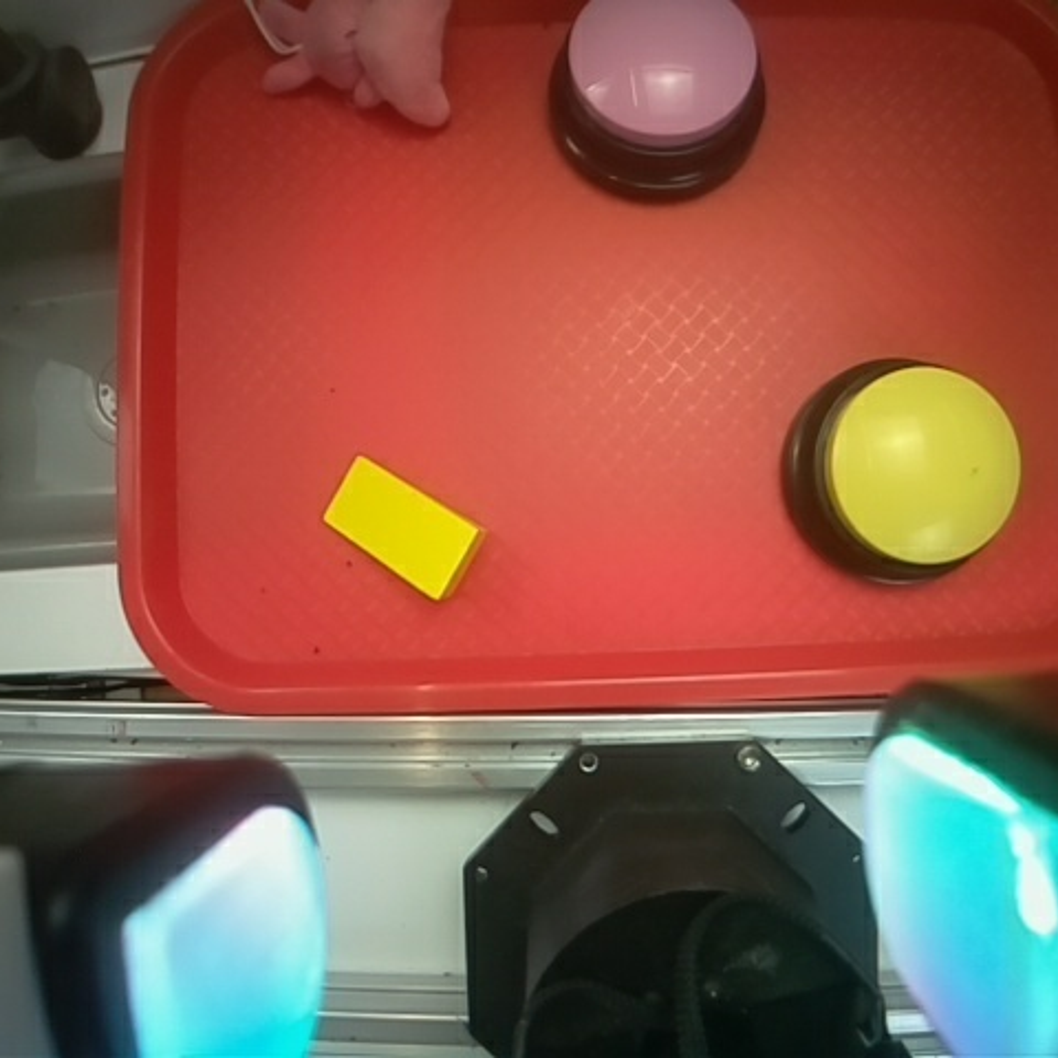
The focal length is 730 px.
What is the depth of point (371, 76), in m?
0.323
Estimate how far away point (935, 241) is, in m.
0.345
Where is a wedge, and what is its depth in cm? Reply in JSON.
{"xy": [404, 525], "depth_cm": 31.9}
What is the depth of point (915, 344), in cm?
34.1
